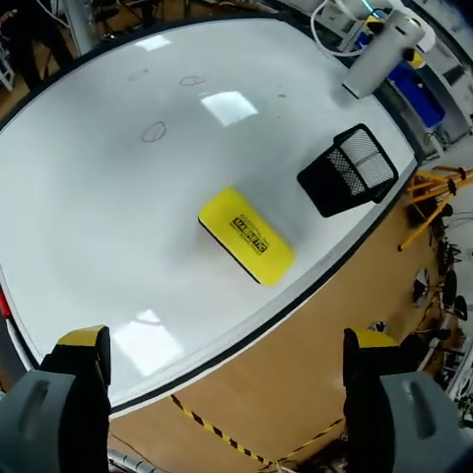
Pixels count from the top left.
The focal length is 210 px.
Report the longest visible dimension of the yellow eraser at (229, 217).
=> 10.8 centimetres.
